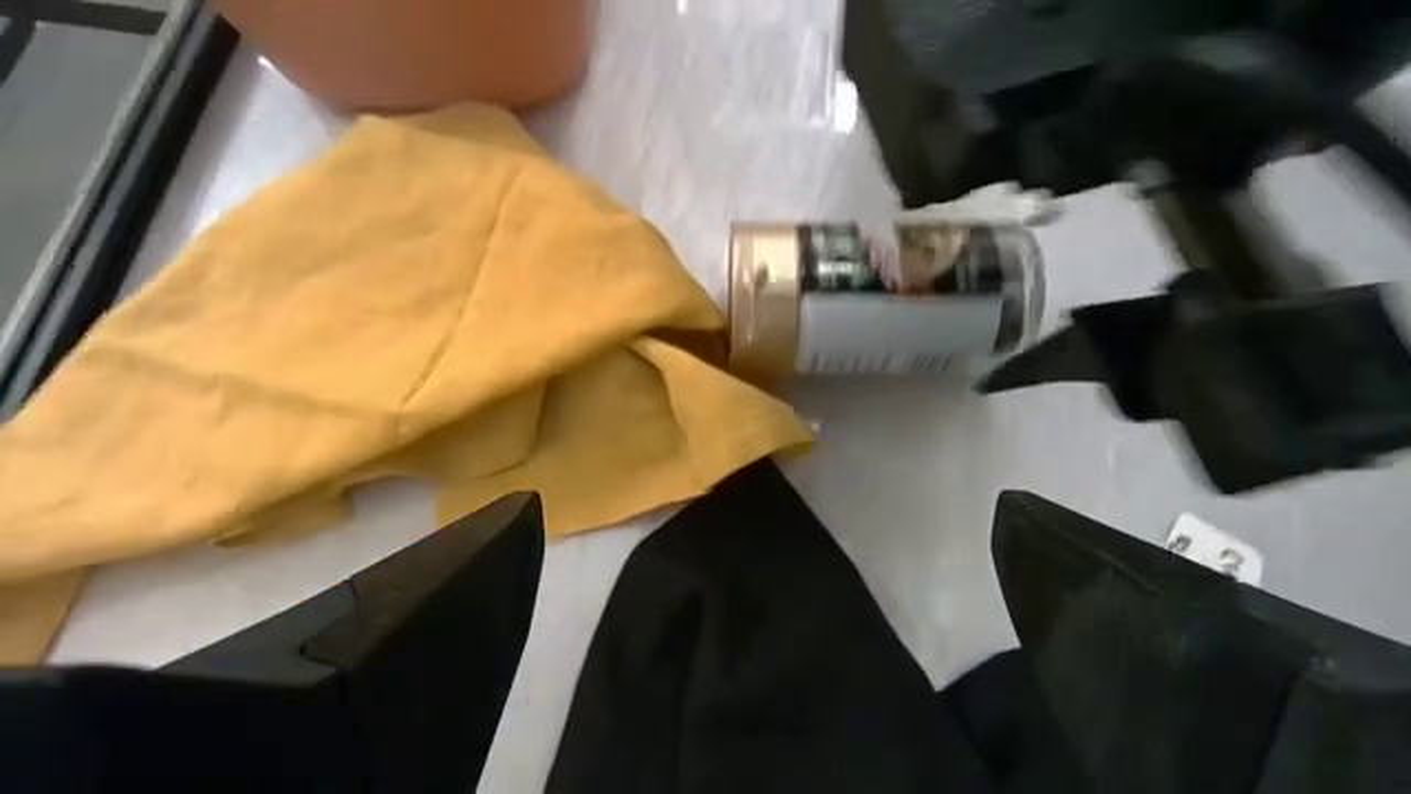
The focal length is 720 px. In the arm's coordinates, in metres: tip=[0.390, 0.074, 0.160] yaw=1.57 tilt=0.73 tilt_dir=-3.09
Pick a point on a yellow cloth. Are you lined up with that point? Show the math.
Yellow cloth: at (334, 331)
Where the gripper would land if it went straight down: (760, 615)
Gap right in the image ≈ -0.155 m
Gap up in the image ≈ 0.099 m
Image right, in the arm's axes = (cos(yaw), sin(yaw)) = (cos(1.57), sin(1.57)) = (0.001, 1.000)
Image up, in the arm's axes = (-sin(yaw), cos(yaw)) = (-1.000, 0.001)
Move = gap right * image right + gap up * image up = -0.155 * (0.001, 1.000) + 0.099 * (-1.000, 0.001) = (-0.099, -0.155) m
Goal = tip + move = (0.390, 0.074) + (-0.099, -0.155) = (0.291, -0.081) m
Length of the move = sqrt((-0.099)^2 + (-0.155)^2) = 0.184 m
Lined up (within 0.02 m)? 0.184 >= 0.02, so no
